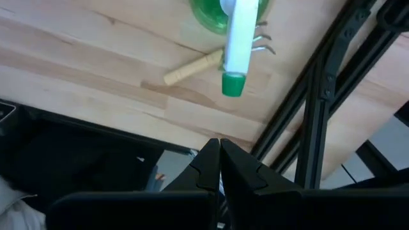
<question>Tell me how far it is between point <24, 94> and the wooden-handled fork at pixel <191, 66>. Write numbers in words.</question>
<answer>Twenty-eight centimetres.</answer>
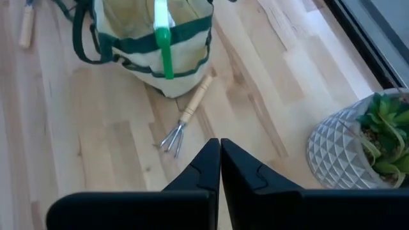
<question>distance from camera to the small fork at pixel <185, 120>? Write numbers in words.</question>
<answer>Thirty-five centimetres.</answer>
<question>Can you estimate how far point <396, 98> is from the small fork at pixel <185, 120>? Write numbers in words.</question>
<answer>Twenty-seven centimetres.</answer>
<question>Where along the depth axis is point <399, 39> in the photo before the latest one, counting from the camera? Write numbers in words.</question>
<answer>Twenty-seven centimetres.</answer>
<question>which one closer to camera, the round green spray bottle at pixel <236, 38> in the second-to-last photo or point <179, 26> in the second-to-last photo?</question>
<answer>The round green spray bottle at pixel <236, 38> in the second-to-last photo.</answer>
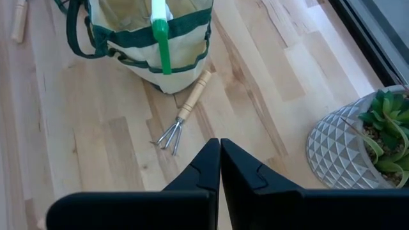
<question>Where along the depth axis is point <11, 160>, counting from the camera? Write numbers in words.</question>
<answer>Thirty-three centimetres.</answer>
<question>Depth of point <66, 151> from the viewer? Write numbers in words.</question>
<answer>Thirty-three centimetres.</answer>
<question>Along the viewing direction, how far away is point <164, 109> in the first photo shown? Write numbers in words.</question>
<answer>Thirty-five centimetres.</answer>
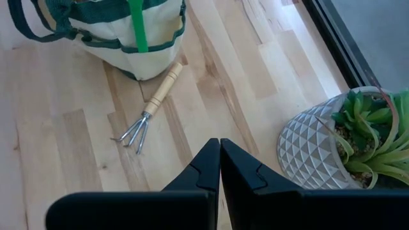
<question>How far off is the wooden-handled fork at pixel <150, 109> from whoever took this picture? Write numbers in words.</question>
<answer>Thirty-one centimetres.</answer>
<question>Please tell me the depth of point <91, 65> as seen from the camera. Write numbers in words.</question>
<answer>Thirty-three centimetres.</answer>
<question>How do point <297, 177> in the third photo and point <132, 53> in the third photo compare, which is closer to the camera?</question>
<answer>Point <132, 53> in the third photo.</answer>
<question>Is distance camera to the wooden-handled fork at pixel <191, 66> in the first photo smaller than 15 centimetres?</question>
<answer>No.</answer>
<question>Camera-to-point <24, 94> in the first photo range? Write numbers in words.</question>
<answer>Thirty-four centimetres.</answer>
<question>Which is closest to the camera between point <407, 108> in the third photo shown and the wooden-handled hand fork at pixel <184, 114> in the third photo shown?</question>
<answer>Point <407, 108> in the third photo shown.</answer>
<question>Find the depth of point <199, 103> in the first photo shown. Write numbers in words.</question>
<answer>Thirty-four centimetres.</answer>
